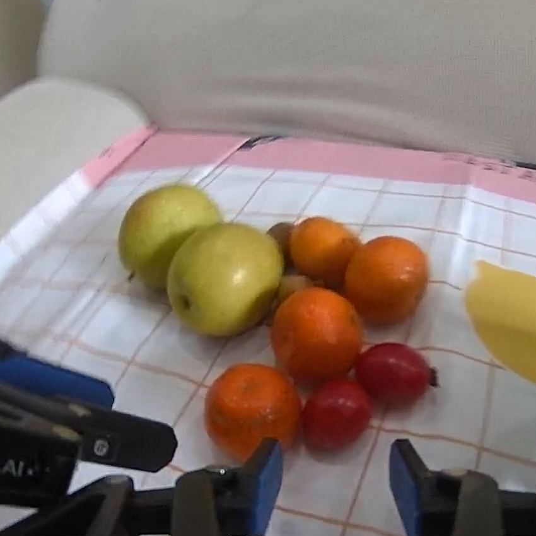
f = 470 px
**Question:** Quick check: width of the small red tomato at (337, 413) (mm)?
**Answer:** 36 mm.

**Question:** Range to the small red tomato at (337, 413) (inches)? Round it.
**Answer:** 8 in.

